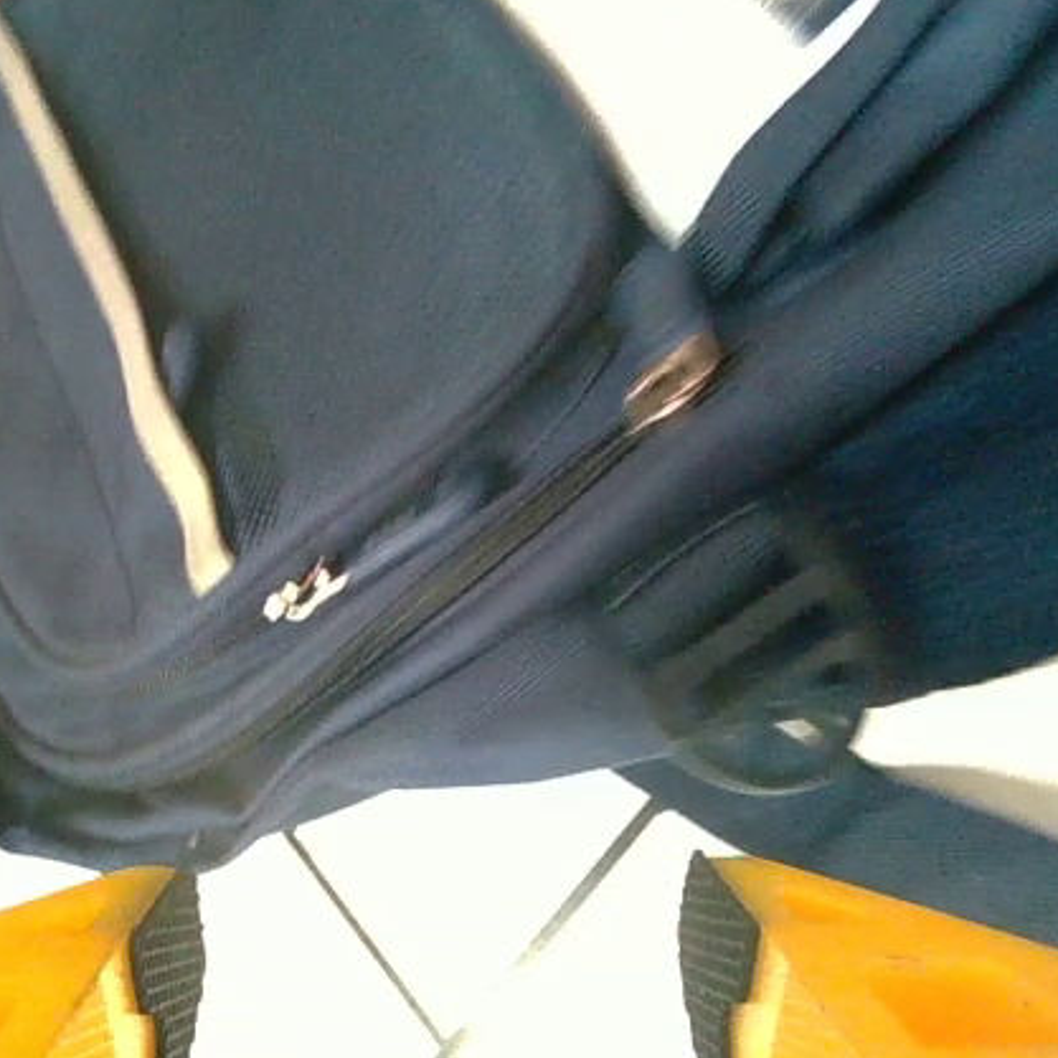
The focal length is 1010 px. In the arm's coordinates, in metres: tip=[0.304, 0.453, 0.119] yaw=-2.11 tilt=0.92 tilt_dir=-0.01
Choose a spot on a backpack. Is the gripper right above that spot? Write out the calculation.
Backpack: at (275, 447)
Going straight down, the gripper lands at: (642, 893)
Gap right in the picture ≈ -0.067 m
Gap up in the picture ≈ 0.080 m
Picture right, in the arm's axes = (cos(yaw), sin(yaw)) = (cos(-2.11), sin(-2.11)) = (-0.513, -0.858)
Picture up, in the arm's axes = (-sin(yaw), cos(yaw)) = (0.858, -0.513)
Move = gap right × picture right + gap up × picture up = -0.067 × (-0.513, -0.858) + 0.080 × (0.858, -0.513) = (0.103, 0.016) m
Target = tip + move = (0.304, 0.453) + (0.103, 0.016) = (0.407, 0.469) m
Length of the move = √(0.103² + 0.016²) = 0.104 m
Lined up (within 0.02 m)? 0.104 ≥ 0.02, so no
